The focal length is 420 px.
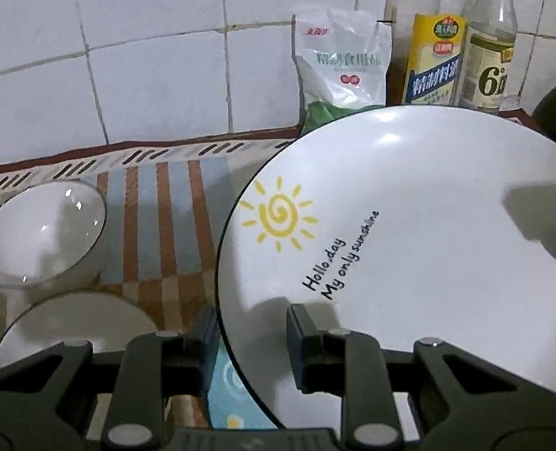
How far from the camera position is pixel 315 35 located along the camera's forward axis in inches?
16.86

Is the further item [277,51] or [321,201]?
[277,51]

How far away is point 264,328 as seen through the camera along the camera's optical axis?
0.527 feet

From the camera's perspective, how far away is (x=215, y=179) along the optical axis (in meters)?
0.426

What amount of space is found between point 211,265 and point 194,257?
17 mm

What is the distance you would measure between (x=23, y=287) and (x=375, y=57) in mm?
411

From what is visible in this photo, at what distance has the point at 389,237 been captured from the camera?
0.640 feet

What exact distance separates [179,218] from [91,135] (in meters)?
0.176

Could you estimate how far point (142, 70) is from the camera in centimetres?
41.7

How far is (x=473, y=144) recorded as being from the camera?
0.681 ft

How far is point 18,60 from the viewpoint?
36.3 cm

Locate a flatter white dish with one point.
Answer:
(77,330)

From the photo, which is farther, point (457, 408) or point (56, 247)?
point (56, 247)

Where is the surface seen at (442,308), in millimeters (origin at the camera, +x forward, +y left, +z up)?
(173, -73, -36)

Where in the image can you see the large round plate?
(431, 257)

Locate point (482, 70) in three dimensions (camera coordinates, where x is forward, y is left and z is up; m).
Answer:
(0.441, -0.251, 0.185)

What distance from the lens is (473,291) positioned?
0.570 feet

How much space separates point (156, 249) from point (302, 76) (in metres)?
0.256

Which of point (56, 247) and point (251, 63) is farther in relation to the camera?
point (251, 63)
